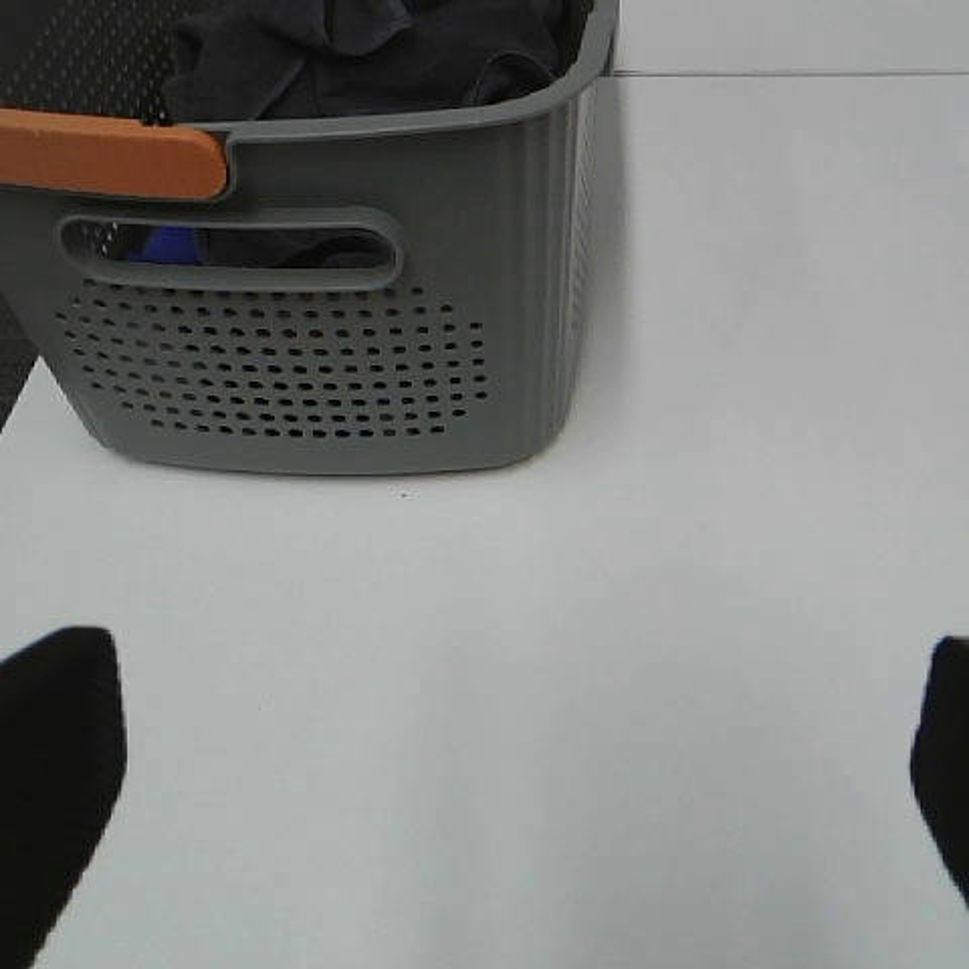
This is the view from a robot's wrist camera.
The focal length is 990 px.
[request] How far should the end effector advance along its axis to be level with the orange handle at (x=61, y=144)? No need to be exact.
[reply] 21 centimetres.
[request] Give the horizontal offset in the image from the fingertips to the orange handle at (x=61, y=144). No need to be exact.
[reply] 13 centimetres to the left.
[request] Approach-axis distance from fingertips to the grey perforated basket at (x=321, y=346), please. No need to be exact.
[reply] 25 centimetres.
